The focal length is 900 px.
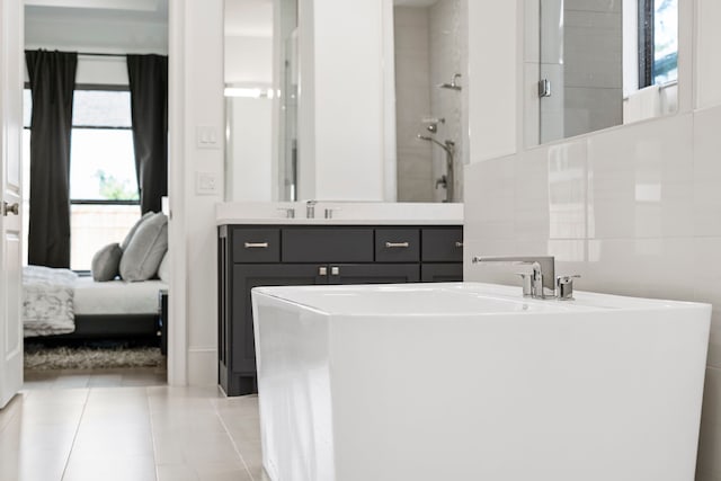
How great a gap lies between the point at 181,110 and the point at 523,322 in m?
3.16

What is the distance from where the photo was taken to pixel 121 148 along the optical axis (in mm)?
8250

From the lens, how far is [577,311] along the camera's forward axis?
1.76 m

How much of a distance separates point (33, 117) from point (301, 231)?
4.64 meters

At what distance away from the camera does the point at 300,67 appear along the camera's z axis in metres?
4.81

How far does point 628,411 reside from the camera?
1797 mm

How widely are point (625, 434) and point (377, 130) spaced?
3.25m

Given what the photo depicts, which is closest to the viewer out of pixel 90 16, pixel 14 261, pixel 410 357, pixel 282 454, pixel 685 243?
pixel 410 357

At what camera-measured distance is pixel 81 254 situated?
8.09 metres

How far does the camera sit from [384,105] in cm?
489

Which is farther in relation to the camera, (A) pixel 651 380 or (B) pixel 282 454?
(B) pixel 282 454

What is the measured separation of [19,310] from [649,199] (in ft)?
10.5

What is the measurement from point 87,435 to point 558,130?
2.03 meters

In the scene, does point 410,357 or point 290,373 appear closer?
point 410,357

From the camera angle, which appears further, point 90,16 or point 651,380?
point 90,16

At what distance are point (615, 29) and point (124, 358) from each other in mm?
3850

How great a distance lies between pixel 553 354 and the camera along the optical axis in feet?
5.75

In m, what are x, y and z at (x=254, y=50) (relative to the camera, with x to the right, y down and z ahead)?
(-0.56, -1.01, 4.75)

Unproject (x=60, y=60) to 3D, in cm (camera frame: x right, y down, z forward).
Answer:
(-267, -160, 797)

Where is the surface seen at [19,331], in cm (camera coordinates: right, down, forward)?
(-164, 44, 431)

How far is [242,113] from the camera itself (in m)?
4.71

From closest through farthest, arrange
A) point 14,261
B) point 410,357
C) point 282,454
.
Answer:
point 410,357
point 282,454
point 14,261

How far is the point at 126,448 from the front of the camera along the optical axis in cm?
310
